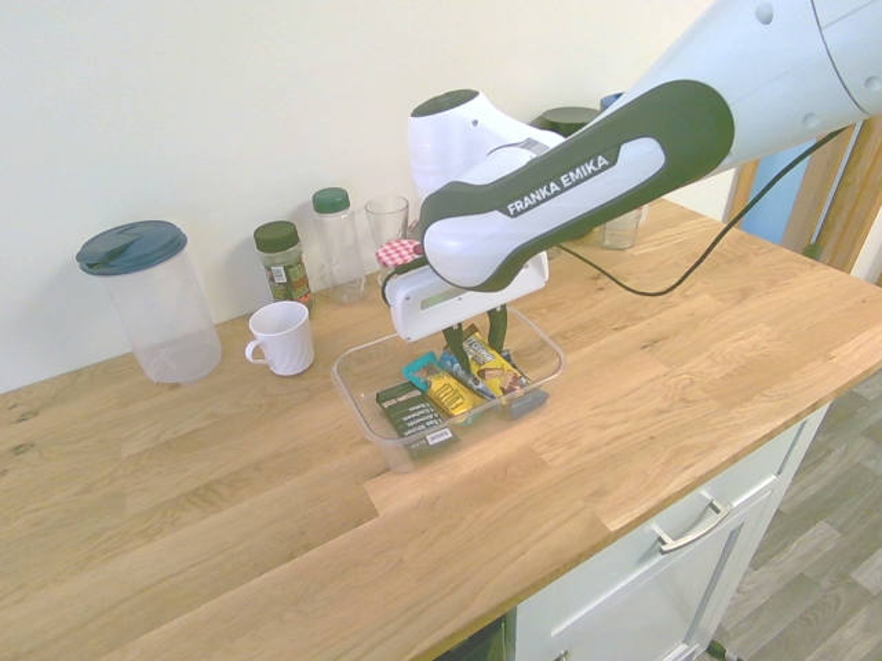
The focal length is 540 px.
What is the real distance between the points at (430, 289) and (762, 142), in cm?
35.7
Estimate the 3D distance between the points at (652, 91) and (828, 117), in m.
0.097
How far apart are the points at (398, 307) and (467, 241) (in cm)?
19.8
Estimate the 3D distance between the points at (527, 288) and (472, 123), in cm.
23.7
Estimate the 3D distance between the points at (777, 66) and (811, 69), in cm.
1.6
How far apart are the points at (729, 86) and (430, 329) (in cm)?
40.3
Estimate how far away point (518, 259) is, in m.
0.419
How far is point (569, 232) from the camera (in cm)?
38.3
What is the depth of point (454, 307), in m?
0.635
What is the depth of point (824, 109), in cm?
30.0
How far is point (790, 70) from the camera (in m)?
0.291
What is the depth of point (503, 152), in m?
0.476
